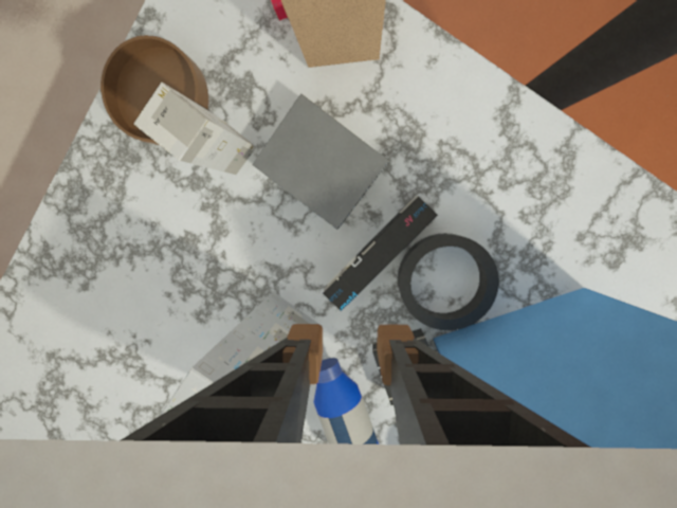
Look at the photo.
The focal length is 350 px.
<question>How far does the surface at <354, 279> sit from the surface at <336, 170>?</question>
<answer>109 millimeters.</answer>
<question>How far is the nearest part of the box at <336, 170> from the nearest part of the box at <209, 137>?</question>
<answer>16 millimeters.</answer>
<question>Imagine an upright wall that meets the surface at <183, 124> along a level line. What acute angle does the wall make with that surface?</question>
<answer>90°.</answer>
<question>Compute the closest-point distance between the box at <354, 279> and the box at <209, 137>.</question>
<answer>154 millimeters.</answer>
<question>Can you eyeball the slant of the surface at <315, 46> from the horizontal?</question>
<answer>90°.</answer>
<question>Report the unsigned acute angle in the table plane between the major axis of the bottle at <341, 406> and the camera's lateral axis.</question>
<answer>71°.</answer>
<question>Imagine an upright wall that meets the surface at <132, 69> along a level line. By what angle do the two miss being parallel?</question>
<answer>90°.</answer>
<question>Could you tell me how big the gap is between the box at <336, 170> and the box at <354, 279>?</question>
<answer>33 millimeters.</answer>
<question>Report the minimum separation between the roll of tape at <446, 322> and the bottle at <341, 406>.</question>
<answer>92 millimeters.</answer>
